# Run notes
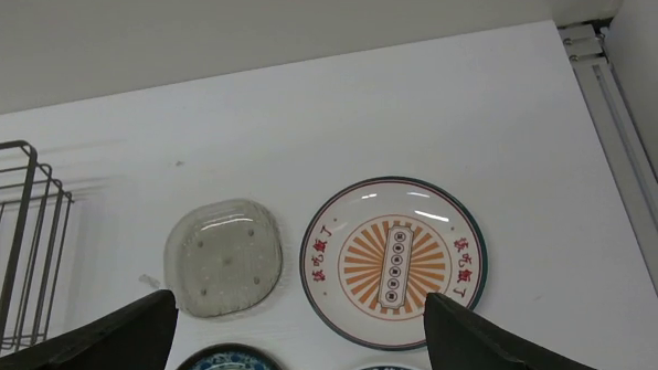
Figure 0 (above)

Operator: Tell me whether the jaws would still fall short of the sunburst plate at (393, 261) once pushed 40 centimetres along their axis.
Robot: no
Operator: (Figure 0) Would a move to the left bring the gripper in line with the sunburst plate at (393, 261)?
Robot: no
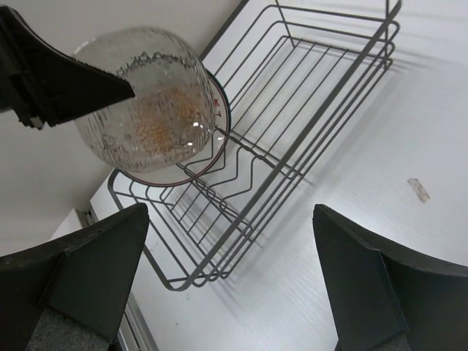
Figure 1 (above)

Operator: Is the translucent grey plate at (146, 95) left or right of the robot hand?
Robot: left
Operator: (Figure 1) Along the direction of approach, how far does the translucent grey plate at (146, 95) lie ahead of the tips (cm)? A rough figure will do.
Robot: approx. 18 centimetres
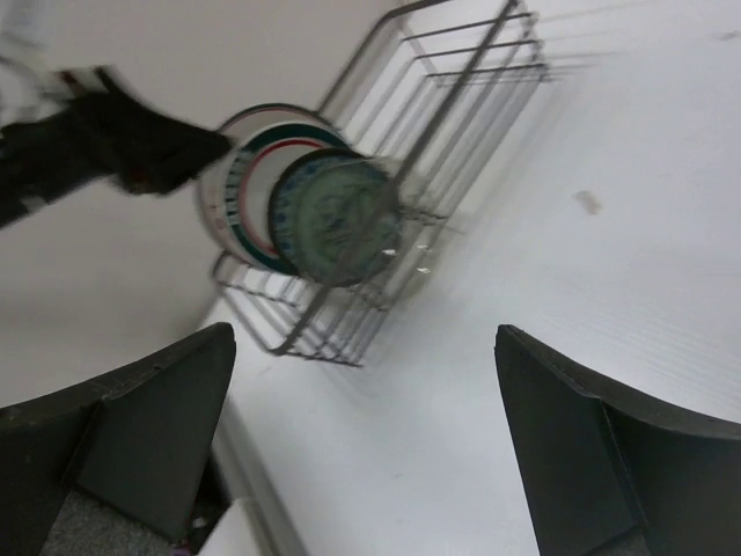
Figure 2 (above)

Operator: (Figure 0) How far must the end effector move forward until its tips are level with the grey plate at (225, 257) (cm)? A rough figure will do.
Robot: approx. 25 centimetres
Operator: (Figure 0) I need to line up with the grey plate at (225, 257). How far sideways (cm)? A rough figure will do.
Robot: left by 10 centimetres
